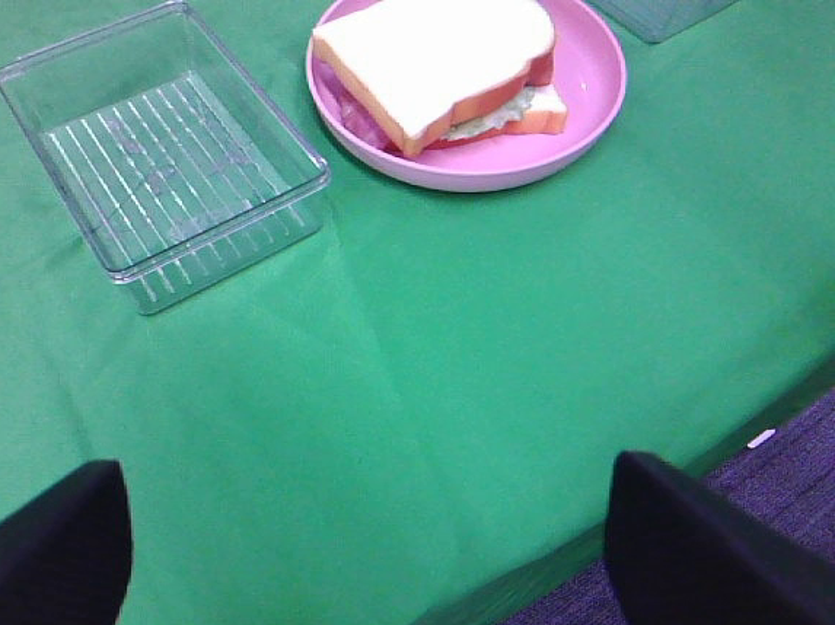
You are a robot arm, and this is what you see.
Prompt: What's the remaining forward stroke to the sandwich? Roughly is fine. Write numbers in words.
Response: thirty-nine centimetres

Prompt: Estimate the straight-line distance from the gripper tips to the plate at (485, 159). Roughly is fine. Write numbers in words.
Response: thirty-eight centimetres

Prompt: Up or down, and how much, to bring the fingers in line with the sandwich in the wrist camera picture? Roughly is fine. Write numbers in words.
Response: up six centimetres

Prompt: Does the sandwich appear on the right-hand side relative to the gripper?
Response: yes

